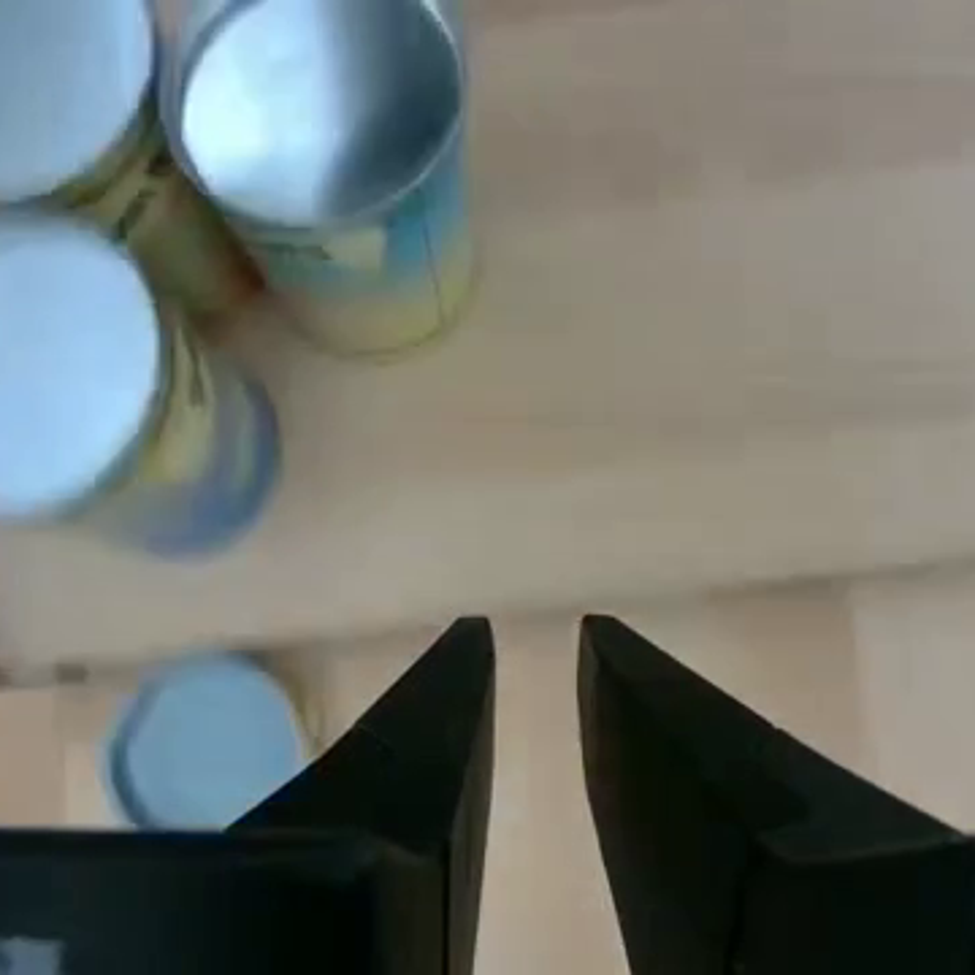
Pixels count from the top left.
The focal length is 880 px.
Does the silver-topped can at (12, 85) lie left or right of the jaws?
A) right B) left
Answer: B) left
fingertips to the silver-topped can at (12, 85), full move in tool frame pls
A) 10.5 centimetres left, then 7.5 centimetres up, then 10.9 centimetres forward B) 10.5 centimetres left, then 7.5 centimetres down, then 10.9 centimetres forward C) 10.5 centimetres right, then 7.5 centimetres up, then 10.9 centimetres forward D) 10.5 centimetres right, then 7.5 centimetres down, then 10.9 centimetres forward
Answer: A) 10.5 centimetres left, then 7.5 centimetres up, then 10.9 centimetres forward
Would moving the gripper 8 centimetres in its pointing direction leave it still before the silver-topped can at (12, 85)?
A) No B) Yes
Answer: B) Yes
